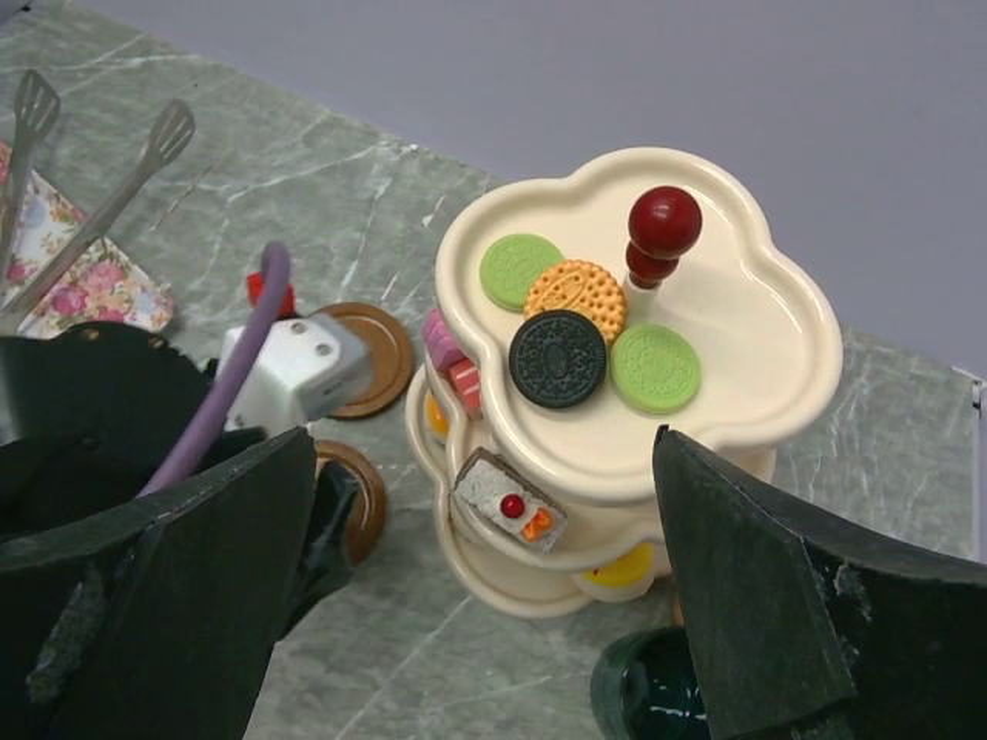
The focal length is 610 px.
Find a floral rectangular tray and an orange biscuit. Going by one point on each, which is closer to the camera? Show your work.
Floral rectangular tray: at (104, 289), depth ≈ 52.7 cm
Orange biscuit: at (577, 285), depth ≈ 28.7 cm
Comparison: 28.7 < 52.7
Closer: orange biscuit
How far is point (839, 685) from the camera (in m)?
0.066
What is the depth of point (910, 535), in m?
0.552
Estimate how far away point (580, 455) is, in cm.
27.4
